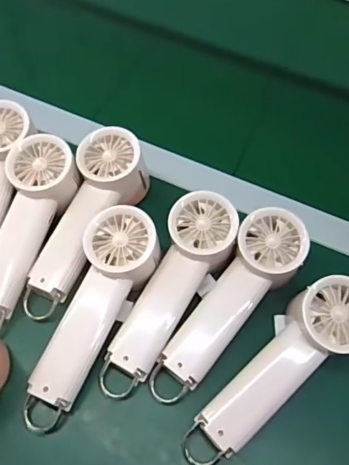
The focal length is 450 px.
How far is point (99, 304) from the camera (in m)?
0.366
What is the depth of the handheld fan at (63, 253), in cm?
43.9
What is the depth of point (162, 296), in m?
0.380
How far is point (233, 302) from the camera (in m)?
0.373
